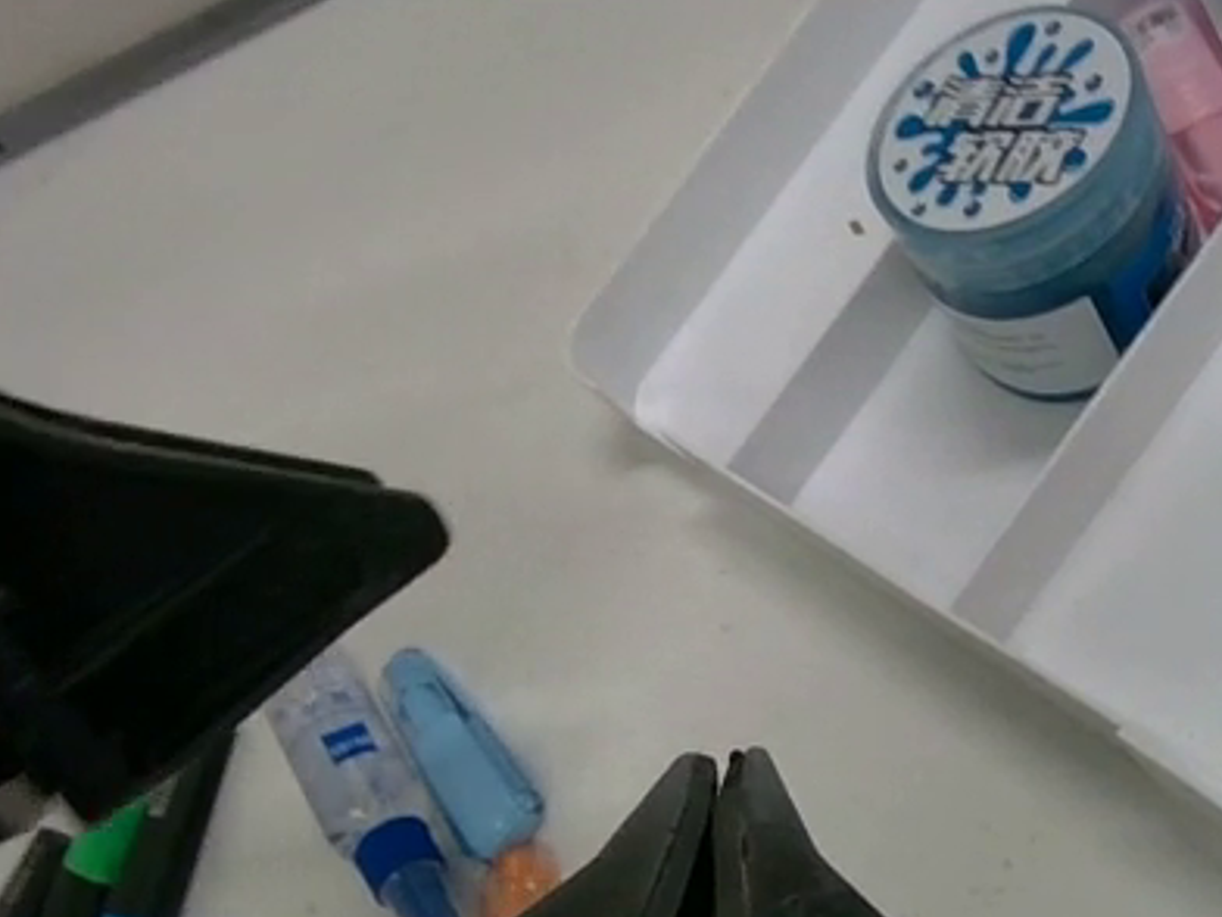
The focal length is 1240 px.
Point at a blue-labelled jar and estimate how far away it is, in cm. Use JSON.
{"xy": [1020, 173], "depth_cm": 26.4}
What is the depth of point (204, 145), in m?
0.620
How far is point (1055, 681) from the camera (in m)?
0.272
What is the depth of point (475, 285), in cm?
46.6
